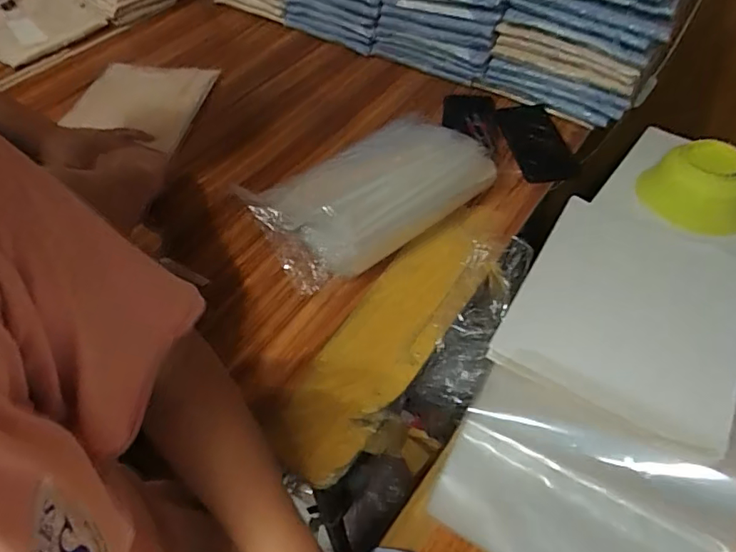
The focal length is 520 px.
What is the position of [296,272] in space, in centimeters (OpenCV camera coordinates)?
(-8.3, -0.4, 59.7)

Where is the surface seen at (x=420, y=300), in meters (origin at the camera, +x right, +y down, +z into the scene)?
(0.060, 0.028, 0.611)

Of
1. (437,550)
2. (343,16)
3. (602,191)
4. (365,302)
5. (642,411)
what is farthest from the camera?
(343,16)

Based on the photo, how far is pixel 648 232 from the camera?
0.66 m

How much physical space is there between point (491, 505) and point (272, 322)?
28.8 cm

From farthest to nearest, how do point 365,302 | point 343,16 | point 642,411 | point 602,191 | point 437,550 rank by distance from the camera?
1. point 343,16
2. point 602,191
3. point 365,302
4. point 642,411
5. point 437,550

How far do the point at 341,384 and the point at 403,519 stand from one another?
0.14 m

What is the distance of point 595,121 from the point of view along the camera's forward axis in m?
0.81

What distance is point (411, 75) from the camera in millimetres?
923

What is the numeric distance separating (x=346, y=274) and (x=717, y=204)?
1.509 feet

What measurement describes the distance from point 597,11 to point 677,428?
533mm

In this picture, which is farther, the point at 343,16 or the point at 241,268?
the point at 343,16

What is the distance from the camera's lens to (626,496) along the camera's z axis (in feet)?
1.49

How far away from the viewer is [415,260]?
0.65 meters

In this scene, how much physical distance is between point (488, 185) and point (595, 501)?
1.305 feet

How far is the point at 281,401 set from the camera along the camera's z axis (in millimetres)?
521

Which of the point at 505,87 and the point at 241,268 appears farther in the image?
the point at 505,87

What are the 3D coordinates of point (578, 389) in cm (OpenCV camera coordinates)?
(20.1, 10.8, 51.3)

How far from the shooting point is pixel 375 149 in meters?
0.66

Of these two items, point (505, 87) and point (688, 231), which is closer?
point (688, 231)

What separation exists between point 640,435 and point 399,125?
49.0 centimetres

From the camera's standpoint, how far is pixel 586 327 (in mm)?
557

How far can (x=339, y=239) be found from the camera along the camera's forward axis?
0.59 m
